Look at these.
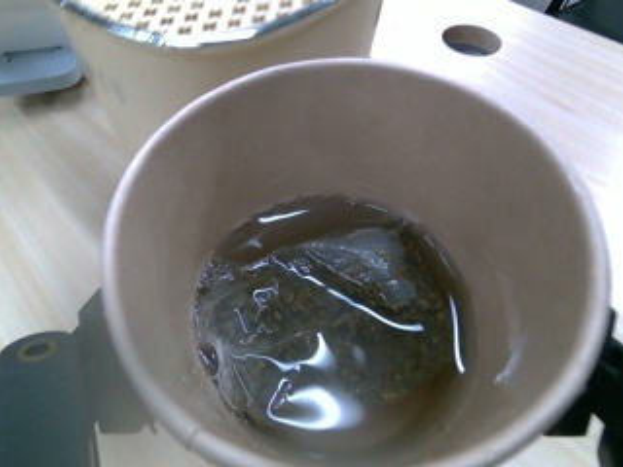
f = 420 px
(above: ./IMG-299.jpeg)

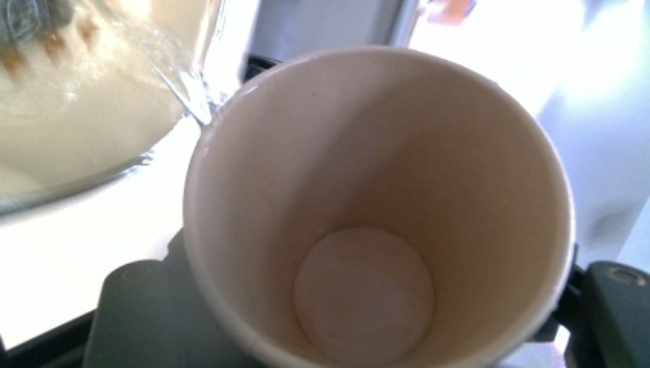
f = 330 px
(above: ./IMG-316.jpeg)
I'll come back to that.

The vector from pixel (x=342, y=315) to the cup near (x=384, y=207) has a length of 5.2 cm.
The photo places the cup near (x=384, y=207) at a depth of 15.7 cm.
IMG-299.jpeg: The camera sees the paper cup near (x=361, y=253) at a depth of 13.8 cm.
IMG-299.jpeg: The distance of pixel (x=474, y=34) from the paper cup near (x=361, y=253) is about 33.8 cm.
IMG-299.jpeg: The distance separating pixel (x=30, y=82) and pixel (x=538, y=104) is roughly 36.8 cm.
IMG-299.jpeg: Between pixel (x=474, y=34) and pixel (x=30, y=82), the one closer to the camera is pixel (x=30, y=82).
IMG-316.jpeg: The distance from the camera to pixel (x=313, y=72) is 9.4 cm.
